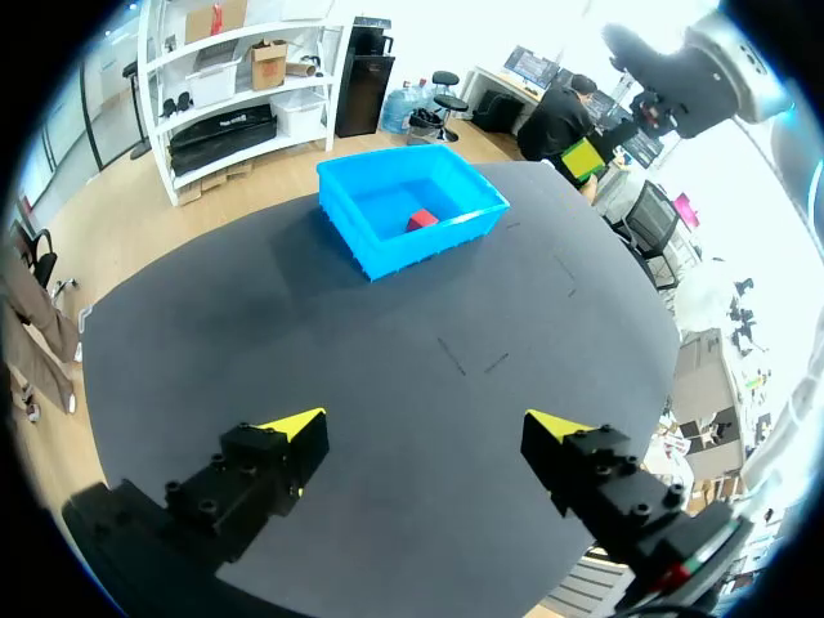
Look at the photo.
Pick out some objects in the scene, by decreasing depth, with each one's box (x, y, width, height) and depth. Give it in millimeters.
black bag: [471, 90, 53, 43], 2097 mm
black stool: [433, 71, 36, 71], 1707 mm
white shelf: [173, 124, 154, 65], 1369 mm
cardboard box: [227, 160, 25, 18], 1197 mm
white storage box: [269, 89, 57, 47], 1135 mm
cardboard box: [201, 169, 27, 23], 1104 mm
blue plastic bin: [317, 144, 192, 137], 375 mm
red cube: [407, 209, 32, 23], 344 mm

